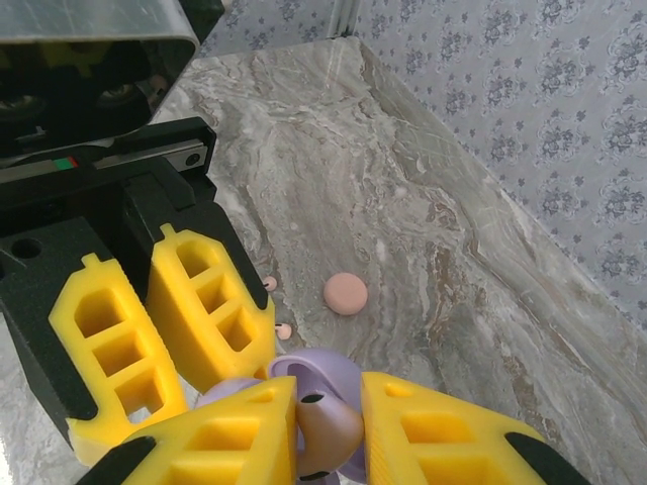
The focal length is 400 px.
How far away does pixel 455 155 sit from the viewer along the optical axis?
642mm

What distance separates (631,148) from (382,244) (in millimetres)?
322

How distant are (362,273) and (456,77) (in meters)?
0.39

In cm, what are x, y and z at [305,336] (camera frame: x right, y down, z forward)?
(-2.0, 10.1, 42.2)

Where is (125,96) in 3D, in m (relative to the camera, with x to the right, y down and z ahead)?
(-0.041, -0.030, 0.081)

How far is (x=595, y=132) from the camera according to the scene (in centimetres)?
50.2

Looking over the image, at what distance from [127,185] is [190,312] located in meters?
0.04

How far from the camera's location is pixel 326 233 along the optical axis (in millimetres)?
502

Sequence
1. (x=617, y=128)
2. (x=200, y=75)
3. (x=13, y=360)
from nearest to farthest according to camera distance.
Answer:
(x=13, y=360)
(x=617, y=128)
(x=200, y=75)

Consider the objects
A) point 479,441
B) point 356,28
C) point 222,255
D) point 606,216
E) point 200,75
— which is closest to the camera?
point 479,441

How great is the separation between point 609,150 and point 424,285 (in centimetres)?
29.2

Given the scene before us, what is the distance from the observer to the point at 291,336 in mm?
419

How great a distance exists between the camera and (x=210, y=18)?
0.296ft

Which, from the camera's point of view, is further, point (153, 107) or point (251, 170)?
point (251, 170)

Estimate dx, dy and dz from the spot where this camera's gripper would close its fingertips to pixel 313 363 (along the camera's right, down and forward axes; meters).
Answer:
(-0.004, -0.005, 0.008)

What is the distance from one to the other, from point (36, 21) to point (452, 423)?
9.2 cm

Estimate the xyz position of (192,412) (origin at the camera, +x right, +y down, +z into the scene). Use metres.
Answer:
(-0.024, 0.031, 0.072)

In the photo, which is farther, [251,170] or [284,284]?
[251,170]

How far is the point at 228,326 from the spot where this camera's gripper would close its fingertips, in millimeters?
42

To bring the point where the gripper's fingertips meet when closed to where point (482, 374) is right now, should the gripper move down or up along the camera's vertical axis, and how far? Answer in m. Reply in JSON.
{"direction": "down", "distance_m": 0.112}

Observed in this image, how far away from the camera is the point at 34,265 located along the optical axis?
0.09m

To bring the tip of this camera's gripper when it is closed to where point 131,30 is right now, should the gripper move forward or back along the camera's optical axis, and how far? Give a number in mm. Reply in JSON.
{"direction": "back", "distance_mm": 29}

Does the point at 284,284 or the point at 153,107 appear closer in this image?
the point at 153,107

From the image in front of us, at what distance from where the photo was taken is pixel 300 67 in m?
0.69

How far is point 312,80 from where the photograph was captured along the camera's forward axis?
67.5 cm

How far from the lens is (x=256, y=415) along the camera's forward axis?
71mm

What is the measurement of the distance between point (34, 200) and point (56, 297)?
26mm
